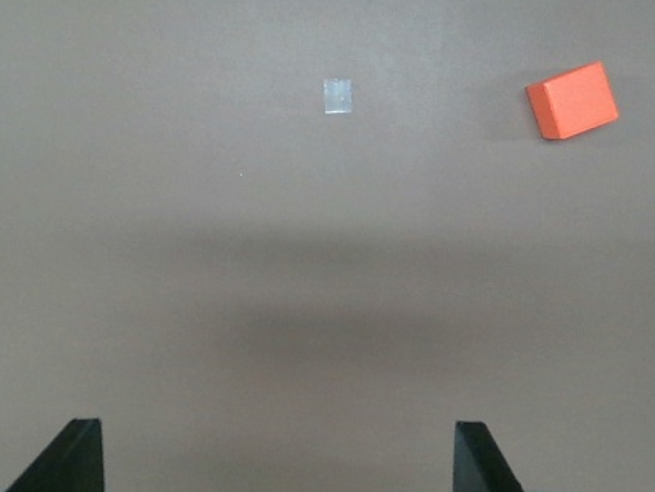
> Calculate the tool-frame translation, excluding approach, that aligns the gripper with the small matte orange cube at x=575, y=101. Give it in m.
Right by 0.218 meters, up by 0.121 meters
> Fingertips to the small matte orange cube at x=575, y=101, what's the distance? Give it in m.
Around 0.414 meters
